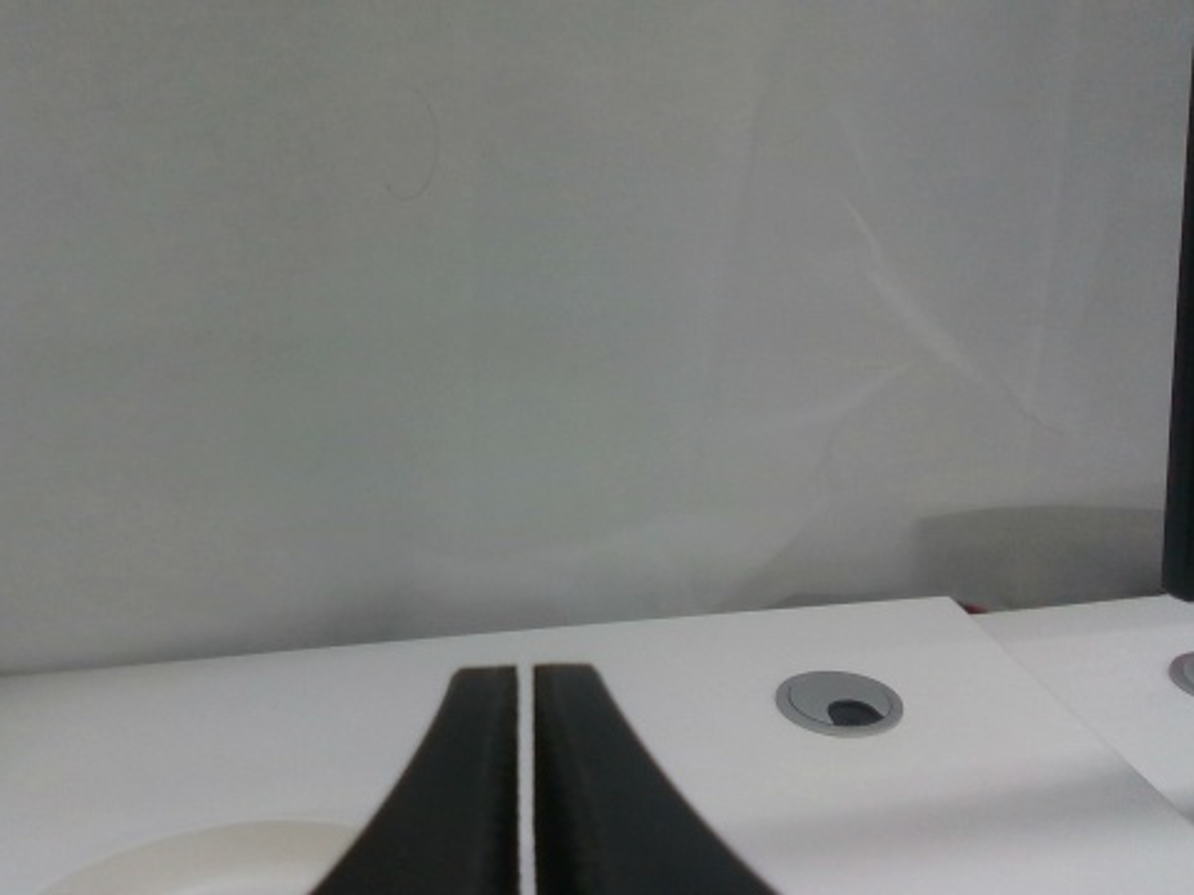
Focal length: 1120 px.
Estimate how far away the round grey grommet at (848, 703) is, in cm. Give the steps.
Actual size ~ 5.7 cm
Endpoints: (777, 703), (899, 703)
Size in the image = 899 - 777 = 122 px
Distance from the camera = focal length * actual size / size in the image = 1120 * 5.7 / 122 = 52.3 cm
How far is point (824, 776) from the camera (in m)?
0.480
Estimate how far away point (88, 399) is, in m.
0.576
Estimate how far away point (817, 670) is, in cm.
57.2
